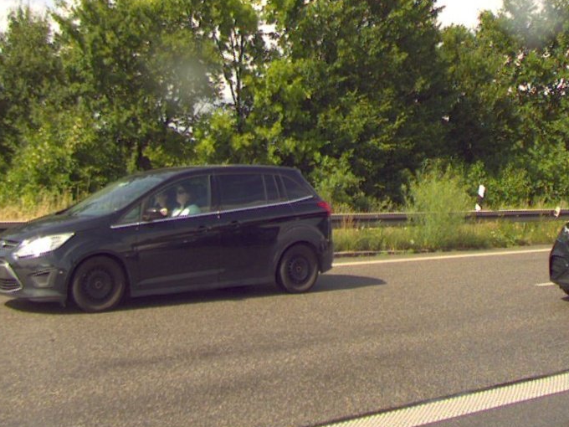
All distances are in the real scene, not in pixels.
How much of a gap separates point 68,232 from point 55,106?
10.9m

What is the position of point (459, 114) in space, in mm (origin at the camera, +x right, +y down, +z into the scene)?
(5693, -3104, 26918)

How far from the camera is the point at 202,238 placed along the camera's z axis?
980 cm

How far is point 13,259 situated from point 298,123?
12924mm

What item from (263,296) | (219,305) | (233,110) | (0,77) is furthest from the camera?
(233,110)

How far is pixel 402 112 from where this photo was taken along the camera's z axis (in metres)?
23.3

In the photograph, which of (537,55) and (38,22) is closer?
(38,22)

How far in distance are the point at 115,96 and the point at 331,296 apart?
13.4 m

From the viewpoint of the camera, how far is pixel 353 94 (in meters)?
21.9

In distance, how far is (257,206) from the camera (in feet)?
34.3

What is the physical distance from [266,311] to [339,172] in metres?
12.0

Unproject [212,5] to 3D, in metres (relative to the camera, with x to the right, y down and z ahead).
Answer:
(-1.75, -4.85, 19.92)

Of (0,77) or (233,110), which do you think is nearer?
(0,77)

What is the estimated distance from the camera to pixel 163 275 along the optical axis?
9557mm

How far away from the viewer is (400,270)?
1331 centimetres

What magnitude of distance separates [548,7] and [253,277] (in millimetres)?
26008

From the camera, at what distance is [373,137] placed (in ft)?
70.9

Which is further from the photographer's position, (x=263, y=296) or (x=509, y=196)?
(x=509, y=196)

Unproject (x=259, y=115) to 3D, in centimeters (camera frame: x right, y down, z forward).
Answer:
(-63, -241, 2111)

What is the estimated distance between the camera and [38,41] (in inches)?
789

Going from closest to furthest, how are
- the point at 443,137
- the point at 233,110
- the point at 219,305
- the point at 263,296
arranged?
the point at 219,305 < the point at 263,296 < the point at 233,110 < the point at 443,137

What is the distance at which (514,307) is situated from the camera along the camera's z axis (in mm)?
9429

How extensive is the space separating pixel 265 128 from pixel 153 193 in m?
11.1
